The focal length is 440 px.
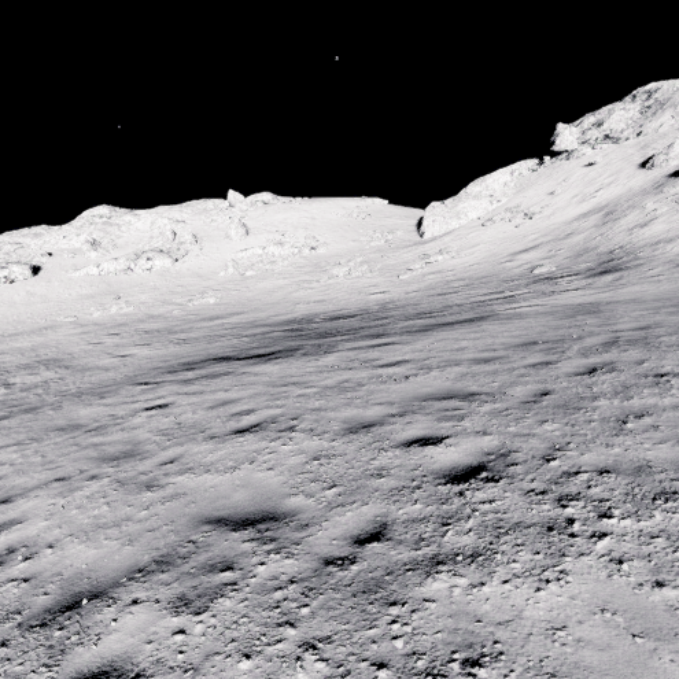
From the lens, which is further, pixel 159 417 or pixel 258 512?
pixel 159 417

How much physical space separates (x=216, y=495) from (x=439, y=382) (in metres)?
4.84

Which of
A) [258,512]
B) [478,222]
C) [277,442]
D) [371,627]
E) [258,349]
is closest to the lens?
[371,627]

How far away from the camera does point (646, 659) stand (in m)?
2.52

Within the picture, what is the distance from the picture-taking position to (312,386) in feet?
32.3

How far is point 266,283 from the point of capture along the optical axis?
4235 centimetres

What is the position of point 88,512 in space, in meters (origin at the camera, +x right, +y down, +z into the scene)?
(-3.35, 2.30, 5.57)

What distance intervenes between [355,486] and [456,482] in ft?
3.54

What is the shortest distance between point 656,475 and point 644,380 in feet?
10.3

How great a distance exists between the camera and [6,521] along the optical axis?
19.2 ft

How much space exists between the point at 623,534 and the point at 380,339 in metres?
11.2

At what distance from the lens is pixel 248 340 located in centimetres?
1989

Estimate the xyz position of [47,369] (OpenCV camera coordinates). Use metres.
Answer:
(-14.09, 1.45, 19.96)

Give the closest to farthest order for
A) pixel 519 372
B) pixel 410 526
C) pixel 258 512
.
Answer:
pixel 410 526 < pixel 258 512 < pixel 519 372

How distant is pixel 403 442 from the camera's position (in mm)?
5872

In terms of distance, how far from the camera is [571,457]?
15.6 feet

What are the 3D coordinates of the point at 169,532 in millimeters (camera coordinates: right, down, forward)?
(-1882, 2125, 4671)

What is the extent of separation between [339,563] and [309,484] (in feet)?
5.13

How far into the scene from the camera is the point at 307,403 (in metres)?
8.48

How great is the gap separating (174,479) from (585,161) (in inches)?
2075

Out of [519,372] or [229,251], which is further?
[229,251]

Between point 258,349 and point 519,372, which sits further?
point 258,349

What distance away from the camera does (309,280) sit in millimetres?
41497
